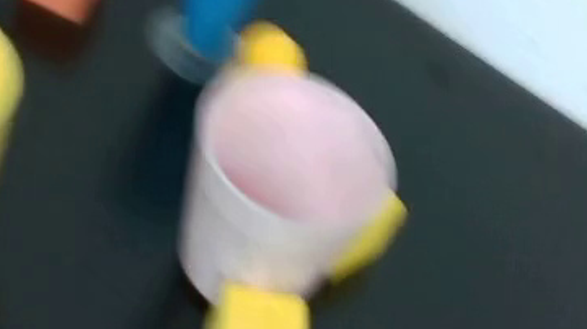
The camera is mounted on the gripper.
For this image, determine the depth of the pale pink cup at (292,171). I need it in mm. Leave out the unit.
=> 437
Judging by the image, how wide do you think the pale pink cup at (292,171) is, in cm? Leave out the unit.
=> 8.2
